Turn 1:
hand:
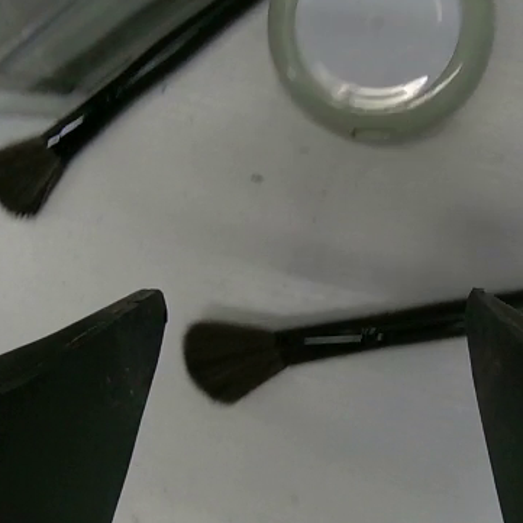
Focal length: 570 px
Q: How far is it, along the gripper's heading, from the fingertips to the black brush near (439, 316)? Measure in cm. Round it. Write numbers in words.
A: three centimetres
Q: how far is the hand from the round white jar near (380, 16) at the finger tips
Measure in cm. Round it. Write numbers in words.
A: ten centimetres
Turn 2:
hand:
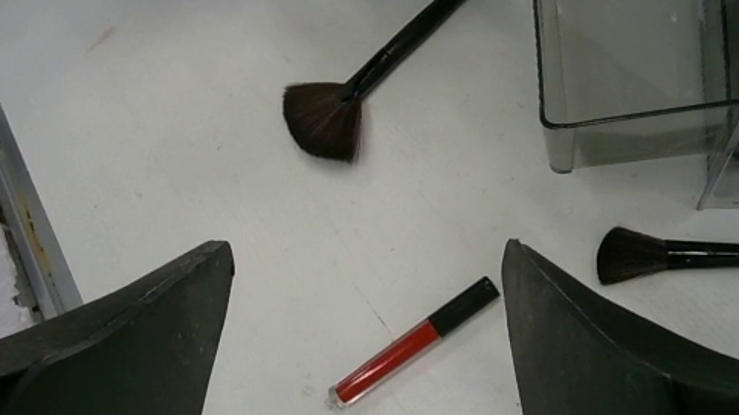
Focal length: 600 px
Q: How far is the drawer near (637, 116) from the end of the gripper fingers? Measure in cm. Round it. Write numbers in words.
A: fifteen centimetres
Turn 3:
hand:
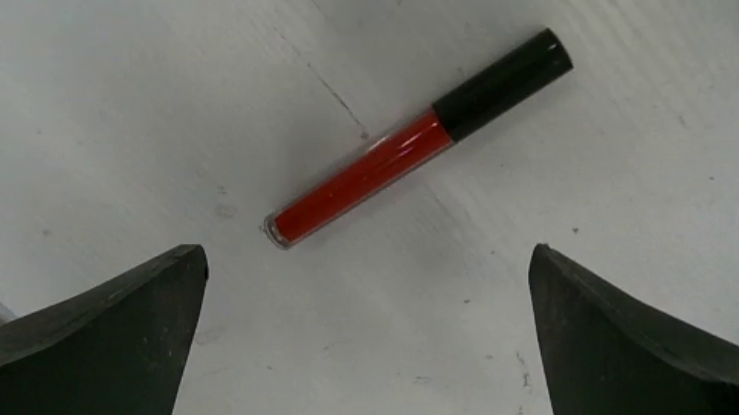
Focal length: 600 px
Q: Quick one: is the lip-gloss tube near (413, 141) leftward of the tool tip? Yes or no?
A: no
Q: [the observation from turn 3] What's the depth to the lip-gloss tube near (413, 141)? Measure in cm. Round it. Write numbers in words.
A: eighteen centimetres
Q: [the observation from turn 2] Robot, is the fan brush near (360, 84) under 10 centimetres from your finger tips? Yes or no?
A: no
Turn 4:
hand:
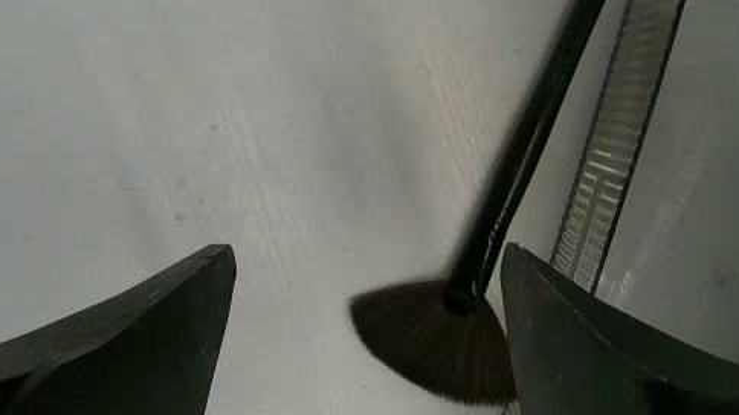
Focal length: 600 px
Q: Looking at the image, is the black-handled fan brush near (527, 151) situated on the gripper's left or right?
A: right
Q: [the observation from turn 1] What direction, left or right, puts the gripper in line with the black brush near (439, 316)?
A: right
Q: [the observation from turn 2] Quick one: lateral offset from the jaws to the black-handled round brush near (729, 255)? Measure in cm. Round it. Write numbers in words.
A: right seventeen centimetres
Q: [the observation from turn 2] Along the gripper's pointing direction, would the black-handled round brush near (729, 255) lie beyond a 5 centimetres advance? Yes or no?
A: yes
